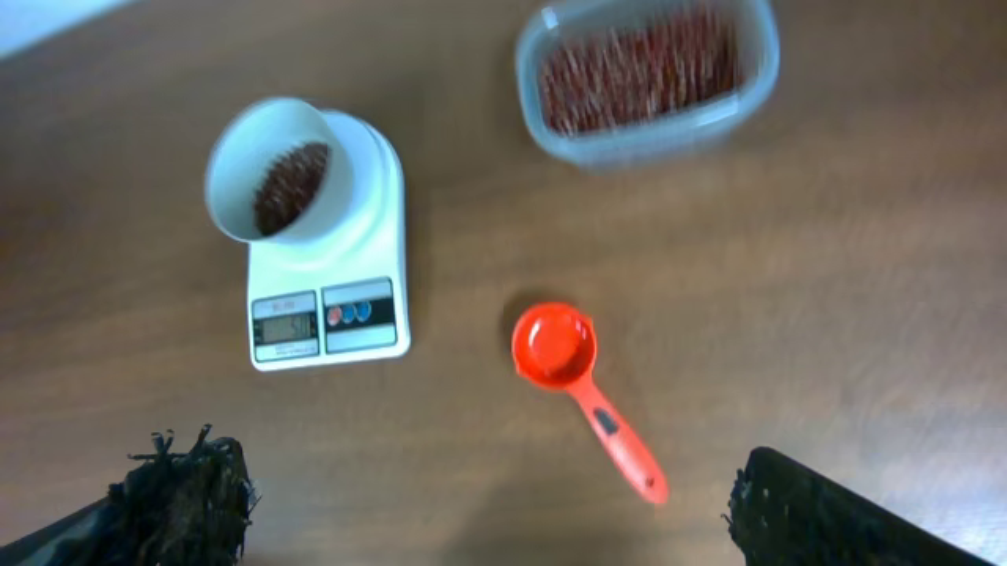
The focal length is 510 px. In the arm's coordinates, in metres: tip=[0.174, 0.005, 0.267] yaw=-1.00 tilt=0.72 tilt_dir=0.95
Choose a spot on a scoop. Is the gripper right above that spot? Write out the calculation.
Scoop: pixel (554, 345)
Spot straight below the gripper: (625, 419)
Gap right in the picture ≈ -0.046 m
Gap up in the picture ≈ 0.052 m
Picture right, in the arm's axes = (cos(yaw), sin(yaw)) = (cos(-1.00), sin(-1.00)) = (0.540, -0.841)
Picture up, in the arm's axes = (-sin(yaw), cos(yaw)) = (0.841, 0.540)
Move = gap right * picture right + gap up * picture up = -0.046 * (0.540, -0.841) + 0.052 * (0.841, 0.540) = (0.019, 0.067) m
Target = tip + move = (0.174, 0.005) + (0.019, 0.067) = (0.193, 0.072) m
Distance to move = sqrt(0.019^2 + 0.067^2) = 0.070 m
Lined up (within 0.02 m)? 0.070 >= 0.02, so no
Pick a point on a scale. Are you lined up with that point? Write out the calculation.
Scale: pixel (326, 282)
Spot straight below the gripper: (625, 419)
Gap right in the picture ≈ -0.240 m
Gap up in the picture ≈ 0.110 m
Picture right, in the arm's axes = (cos(yaw), sin(yaw)) = (cos(-1.00), sin(-1.00)) = (0.540, -0.841)
Picture up, in the arm's axes = (-sin(yaw), cos(yaw)) = (0.841, 0.540)
Move = gap right * picture right + gap up * picture up = -0.240 * (0.540, -0.841) + 0.110 * (0.841, 0.540) = (-0.037, 0.261) m
Target = tip + move = (0.174, 0.005) + (-0.037, 0.261) = (0.137, 0.266) m
Distance to move = sqrt((-0.037)^2 + 0.261^2) = 0.264 m
Lined up (within 0.02 m)? 0.264 >= 0.02, so no
